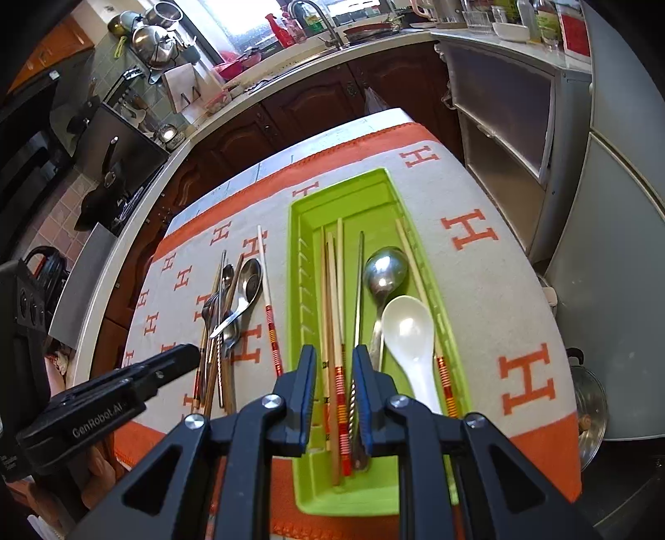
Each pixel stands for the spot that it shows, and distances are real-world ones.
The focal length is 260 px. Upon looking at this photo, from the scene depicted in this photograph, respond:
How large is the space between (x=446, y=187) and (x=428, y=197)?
0.089 ft

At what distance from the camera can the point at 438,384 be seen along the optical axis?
0.167 meters

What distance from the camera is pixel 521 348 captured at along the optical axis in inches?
6.02

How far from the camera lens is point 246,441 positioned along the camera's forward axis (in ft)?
0.192

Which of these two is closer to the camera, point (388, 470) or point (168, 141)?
point (388, 470)

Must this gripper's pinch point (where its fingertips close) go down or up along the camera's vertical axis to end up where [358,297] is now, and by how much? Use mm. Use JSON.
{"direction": "up", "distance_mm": 25}

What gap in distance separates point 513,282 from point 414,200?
5.73 inches

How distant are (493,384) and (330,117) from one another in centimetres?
103.6

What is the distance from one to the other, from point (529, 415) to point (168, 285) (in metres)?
0.562

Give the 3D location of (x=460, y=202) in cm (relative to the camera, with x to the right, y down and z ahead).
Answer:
(13.9, -9.1, 24.3)

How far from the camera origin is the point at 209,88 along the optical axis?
3.142 feet

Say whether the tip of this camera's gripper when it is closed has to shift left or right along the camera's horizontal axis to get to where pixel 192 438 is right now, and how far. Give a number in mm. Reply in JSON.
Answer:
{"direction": "left", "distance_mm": 43}

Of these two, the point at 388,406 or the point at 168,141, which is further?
the point at 168,141

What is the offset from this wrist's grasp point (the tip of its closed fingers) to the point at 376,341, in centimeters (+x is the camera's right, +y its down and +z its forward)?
(3.3, 0.8, 6.9)

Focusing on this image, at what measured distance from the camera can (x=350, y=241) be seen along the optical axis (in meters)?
0.276

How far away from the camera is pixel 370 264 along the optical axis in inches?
9.29

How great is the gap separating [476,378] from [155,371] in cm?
20.6

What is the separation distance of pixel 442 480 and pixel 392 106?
111.3 cm

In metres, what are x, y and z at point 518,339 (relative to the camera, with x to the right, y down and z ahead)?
(0.145, 0.042, 0.158)

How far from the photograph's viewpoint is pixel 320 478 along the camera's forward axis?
0.482 feet

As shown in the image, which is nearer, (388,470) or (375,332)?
(388,470)

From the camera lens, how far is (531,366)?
0.142 metres

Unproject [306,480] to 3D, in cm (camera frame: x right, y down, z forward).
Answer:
(-1.9, 13.4, 13.6)

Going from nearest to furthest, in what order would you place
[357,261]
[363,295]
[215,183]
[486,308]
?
[486,308], [363,295], [357,261], [215,183]

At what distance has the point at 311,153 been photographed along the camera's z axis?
43.9 cm

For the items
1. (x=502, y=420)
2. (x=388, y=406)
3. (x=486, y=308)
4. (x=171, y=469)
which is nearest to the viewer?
(x=171, y=469)

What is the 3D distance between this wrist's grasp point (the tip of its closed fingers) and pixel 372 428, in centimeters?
6.0
